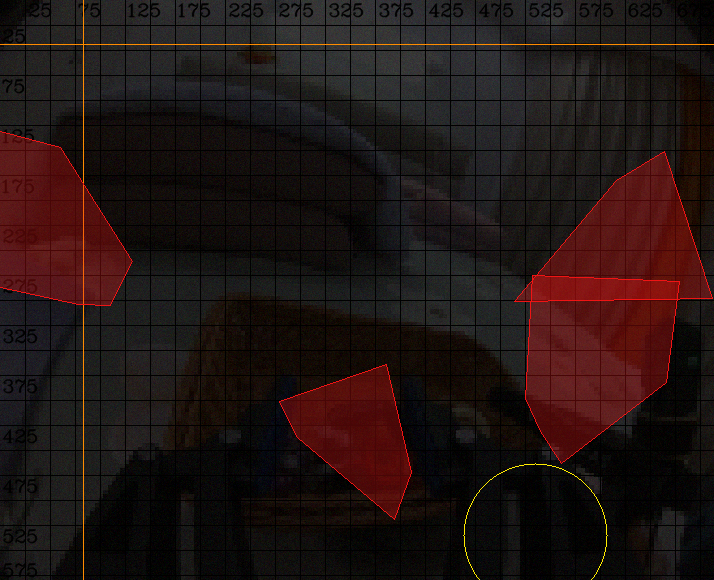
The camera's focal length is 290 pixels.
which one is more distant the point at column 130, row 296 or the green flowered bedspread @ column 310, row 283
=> the green flowered bedspread @ column 310, row 283
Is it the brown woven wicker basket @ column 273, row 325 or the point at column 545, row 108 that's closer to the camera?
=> the brown woven wicker basket @ column 273, row 325
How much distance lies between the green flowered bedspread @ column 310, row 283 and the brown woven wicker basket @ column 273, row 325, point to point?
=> about 21.5cm
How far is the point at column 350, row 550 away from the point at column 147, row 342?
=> about 24.8cm
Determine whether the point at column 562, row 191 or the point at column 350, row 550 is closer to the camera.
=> the point at column 350, row 550
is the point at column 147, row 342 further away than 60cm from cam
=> no
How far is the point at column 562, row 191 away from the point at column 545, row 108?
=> about 75.5cm
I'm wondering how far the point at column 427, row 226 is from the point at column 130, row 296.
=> about 114.0cm
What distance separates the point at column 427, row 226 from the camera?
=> about 121.4cm
